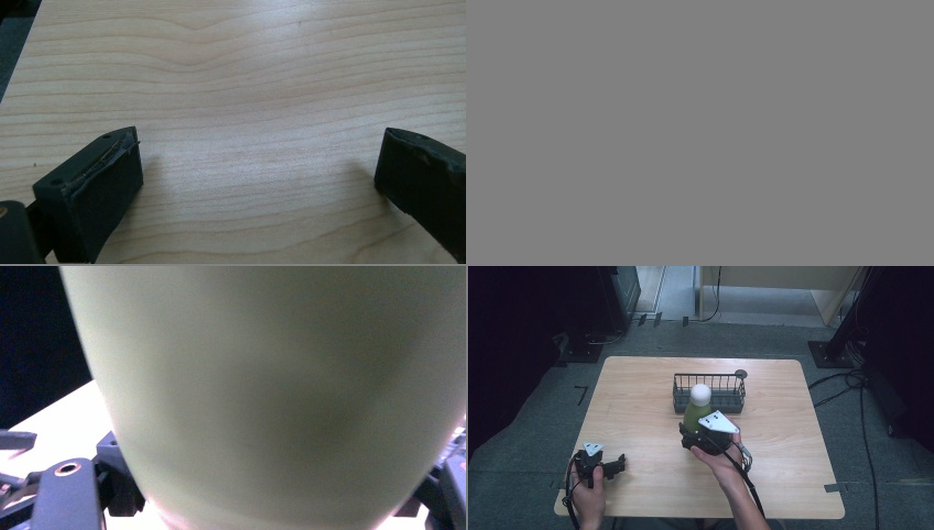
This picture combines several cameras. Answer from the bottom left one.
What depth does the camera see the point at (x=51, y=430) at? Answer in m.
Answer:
Approximately 0.375 meters.
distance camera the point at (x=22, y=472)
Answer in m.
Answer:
Approximately 0.313 meters.
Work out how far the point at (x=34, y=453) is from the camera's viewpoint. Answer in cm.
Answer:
Approximately 34.0 centimeters.
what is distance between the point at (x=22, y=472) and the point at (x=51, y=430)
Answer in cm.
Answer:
Approximately 7.8 centimeters.
